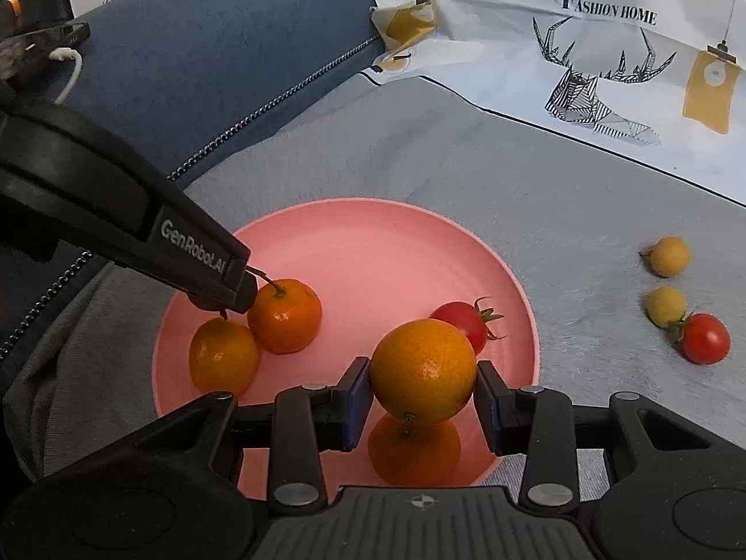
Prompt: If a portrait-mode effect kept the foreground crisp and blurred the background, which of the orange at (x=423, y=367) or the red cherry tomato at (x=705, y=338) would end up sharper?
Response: the orange

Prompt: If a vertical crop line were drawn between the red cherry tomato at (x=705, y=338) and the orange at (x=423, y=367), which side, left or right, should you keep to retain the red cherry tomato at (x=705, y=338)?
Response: right

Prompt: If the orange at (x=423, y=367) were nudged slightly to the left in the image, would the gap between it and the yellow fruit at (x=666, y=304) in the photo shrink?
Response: no

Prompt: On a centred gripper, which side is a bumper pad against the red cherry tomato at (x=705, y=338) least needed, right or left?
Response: left

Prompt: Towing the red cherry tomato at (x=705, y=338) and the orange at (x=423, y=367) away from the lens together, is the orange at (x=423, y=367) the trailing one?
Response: yes

